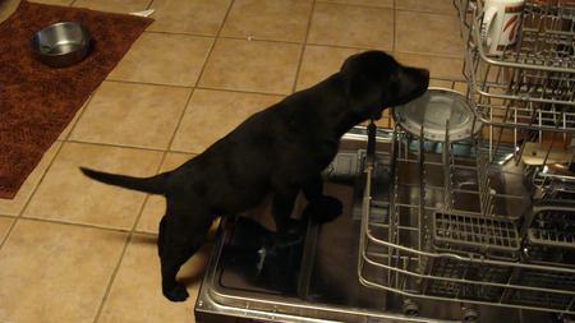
Could you estimate how far the black labrador puppy at pixel (271,158) is from the camera? Answer in m.
Answer: 1.60 meters.
Say how far the surface at (281,243) is from the white dish at pixel (438,116). Answer in m.
Answer: 0.42 meters.
What distance separates the surface at (199,138) from the camera? Answer in m.
Answer: 2.12 meters.
What is the depth value of the surface at (458,110)? Answer in m.
Answer: 1.75 meters.
Could you estimate how far the white dish at pixel (438,116) is from the camera? Answer in m.
Answer: 1.75 meters.
What's the z-distance of the surface at (281,243) from the camera? Answer in m.
Answer: 1.72 meters.
